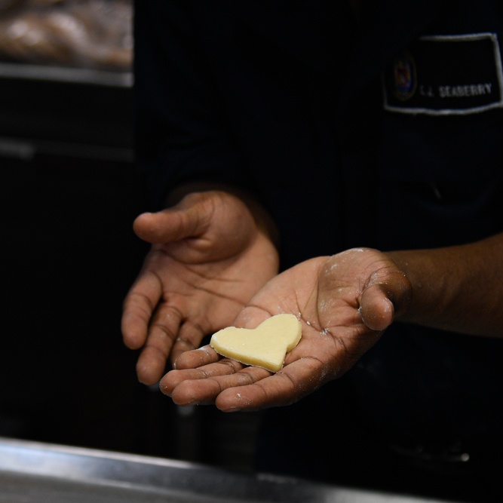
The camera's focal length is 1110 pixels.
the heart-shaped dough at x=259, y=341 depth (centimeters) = 82
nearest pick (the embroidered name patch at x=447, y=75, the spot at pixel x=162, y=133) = embroidered name patch at x=447, y=75
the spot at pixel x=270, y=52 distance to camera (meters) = 0.97
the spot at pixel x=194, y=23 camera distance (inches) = 39
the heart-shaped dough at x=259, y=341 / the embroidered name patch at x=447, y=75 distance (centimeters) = 26
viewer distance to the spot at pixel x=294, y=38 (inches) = 37
